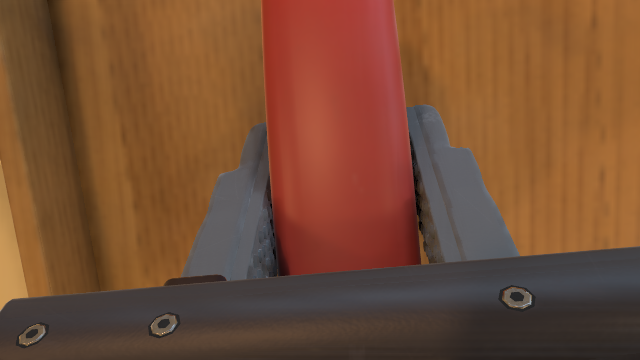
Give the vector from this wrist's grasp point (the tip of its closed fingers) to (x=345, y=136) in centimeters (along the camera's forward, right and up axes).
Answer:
(-4.5, -0.2, -0.2)

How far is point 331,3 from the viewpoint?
0.12 metres

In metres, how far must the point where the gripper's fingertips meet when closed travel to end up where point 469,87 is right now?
0.08

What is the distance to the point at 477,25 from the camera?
0.693 feet

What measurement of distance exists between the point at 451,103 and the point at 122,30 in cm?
14.9

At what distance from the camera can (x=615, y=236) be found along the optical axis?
0.715 ft

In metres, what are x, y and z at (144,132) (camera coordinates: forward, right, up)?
(0.230, -0.080, 0.022)

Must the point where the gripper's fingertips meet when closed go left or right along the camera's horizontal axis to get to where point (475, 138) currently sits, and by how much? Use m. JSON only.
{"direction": "right", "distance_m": 0.060}

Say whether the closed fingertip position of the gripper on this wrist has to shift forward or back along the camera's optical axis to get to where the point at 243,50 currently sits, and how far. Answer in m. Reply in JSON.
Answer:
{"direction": "forward", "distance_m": 0.058}

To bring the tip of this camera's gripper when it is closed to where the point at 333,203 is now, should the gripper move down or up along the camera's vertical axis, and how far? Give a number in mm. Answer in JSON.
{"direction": "down", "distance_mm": 18}

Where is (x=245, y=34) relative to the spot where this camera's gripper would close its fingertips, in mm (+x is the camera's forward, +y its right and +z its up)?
(57, -41, 51)

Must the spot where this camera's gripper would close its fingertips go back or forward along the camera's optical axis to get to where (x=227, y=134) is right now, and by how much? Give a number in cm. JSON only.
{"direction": "forward", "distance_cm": 6.3}

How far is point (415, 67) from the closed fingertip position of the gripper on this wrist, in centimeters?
7.2

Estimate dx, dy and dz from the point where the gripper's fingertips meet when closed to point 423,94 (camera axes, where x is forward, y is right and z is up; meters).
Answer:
(0.054, 0.037, 0.024)

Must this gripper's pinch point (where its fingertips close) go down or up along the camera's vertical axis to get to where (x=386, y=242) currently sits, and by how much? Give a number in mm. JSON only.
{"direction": "down", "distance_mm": 27}

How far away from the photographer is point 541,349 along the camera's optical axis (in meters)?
0.06

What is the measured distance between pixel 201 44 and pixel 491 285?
185mm

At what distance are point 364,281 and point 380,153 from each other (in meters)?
0.05

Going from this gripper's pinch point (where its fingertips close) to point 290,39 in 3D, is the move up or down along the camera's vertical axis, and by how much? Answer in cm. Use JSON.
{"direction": "up", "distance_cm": 2.2}

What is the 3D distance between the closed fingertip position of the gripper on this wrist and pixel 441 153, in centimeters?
4.3
